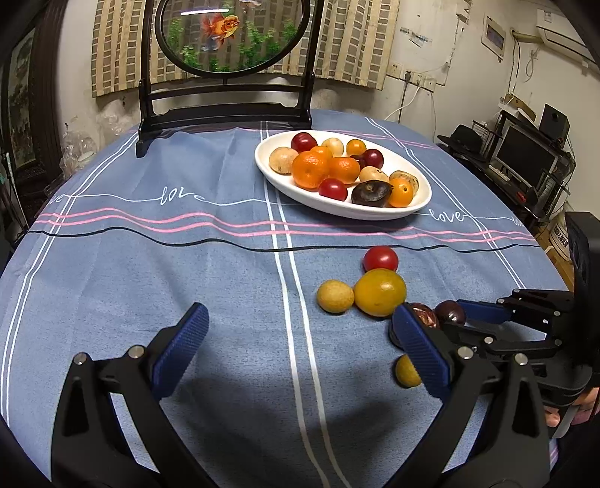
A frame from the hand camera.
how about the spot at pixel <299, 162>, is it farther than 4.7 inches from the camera yes
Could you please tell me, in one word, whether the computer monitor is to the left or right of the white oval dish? Right
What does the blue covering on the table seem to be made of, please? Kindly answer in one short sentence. It seems to be made of fabric.
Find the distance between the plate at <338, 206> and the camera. 8.6 inches
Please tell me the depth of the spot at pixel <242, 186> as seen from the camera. 10.9 inches
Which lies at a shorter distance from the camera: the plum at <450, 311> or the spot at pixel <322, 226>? the plum at <450, 311>
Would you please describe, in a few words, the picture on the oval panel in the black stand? Orange fish and green plants
